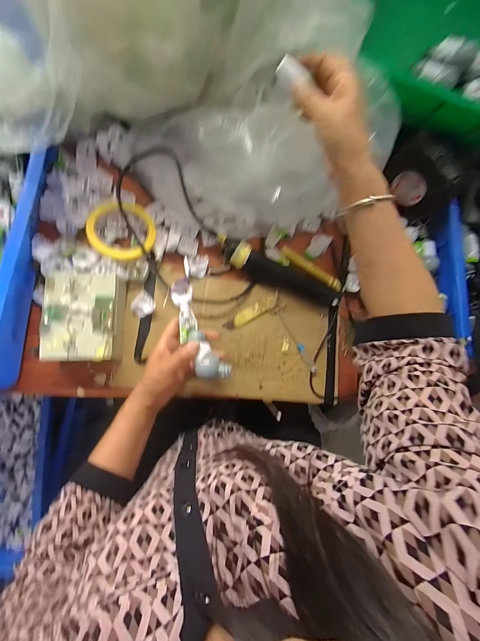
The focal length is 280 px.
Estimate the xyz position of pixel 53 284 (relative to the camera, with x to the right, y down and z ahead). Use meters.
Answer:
(-0.261, -0.050, 0.387)

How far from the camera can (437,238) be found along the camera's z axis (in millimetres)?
513

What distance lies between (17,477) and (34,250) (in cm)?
53.3

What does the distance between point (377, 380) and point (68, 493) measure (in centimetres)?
38.5

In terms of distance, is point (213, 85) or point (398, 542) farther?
point (213, 85)

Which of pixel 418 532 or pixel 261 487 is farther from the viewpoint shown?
pixel 261 487

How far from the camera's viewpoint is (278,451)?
28.0 centimetres

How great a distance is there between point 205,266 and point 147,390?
0.709ft

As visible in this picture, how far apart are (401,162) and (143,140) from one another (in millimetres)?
448

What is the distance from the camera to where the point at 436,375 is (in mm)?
256

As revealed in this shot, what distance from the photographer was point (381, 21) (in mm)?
714

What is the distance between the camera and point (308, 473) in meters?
0.24

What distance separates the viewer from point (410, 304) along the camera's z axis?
30.2 cm

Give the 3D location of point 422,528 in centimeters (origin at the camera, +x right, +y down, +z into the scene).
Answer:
(10.3, 11.7, 15.6)

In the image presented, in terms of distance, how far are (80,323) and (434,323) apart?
449 millimetres

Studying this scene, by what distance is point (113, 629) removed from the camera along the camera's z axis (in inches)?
6.73

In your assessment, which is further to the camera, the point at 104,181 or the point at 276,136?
the point at 104,181

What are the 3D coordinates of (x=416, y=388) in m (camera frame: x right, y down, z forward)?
(0.162, 0.063, 0.254)

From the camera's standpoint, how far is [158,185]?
1.508 ft

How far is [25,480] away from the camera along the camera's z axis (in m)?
0.61

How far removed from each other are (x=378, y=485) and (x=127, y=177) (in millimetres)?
527

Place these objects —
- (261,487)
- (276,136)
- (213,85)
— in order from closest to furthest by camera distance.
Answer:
1. (261,487)
2. (276,136)
3. (213,85)

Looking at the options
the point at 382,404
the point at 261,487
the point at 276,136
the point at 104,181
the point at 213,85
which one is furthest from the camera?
the point at 104,181
